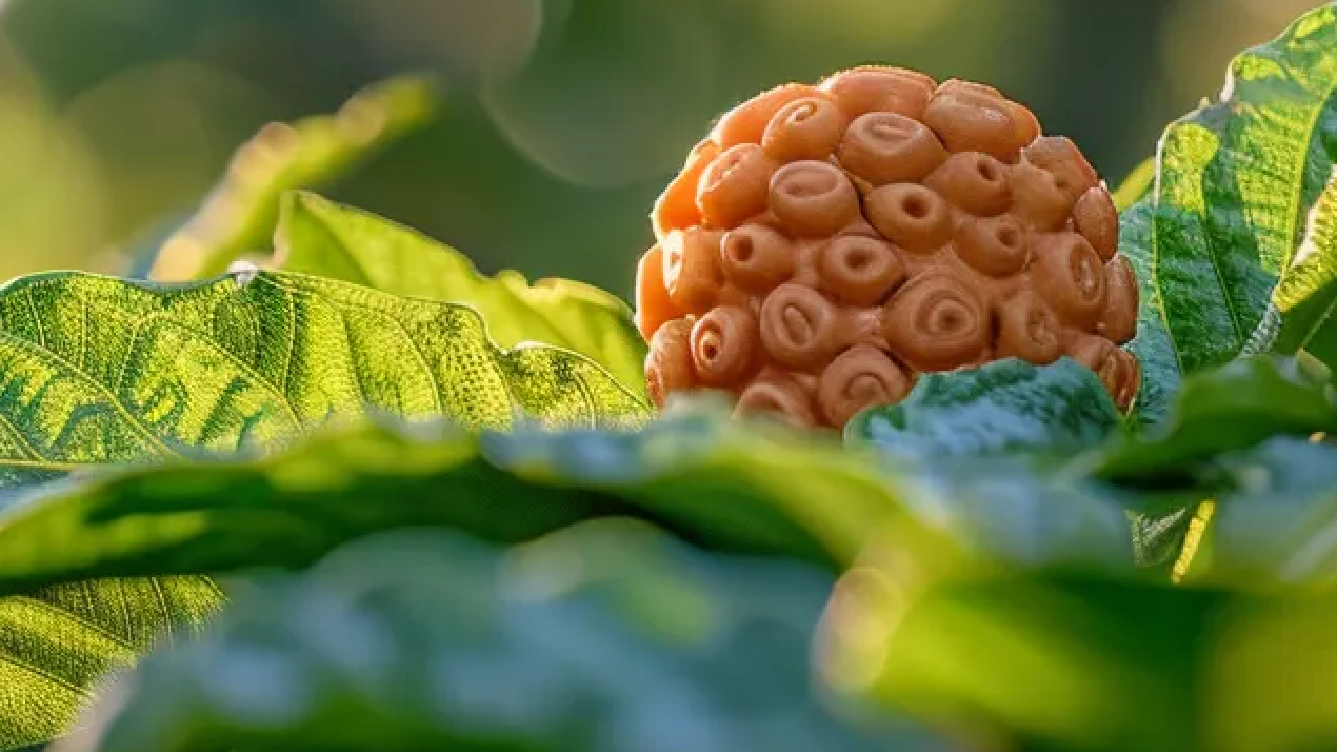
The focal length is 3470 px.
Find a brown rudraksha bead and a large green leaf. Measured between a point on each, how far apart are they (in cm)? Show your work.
Brown rudraksha bead: at (879, 251), depth ≈ 16.9 cm
Large green leaf: at (270, 519), depth ≈ 14.1 cm
Difference across the image ≈ 3.1 cm
Depth difference = 16.9 − 14.1 = 2.8 cm
Distance = √(difference across the image² + depth difference²) = √(3.1² + 2.8²) = 4.2 cm
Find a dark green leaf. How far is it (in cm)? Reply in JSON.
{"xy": [123, 386], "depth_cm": 16.3}
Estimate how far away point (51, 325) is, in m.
0.161
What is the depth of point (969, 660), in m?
0.119
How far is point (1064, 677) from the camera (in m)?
0.121
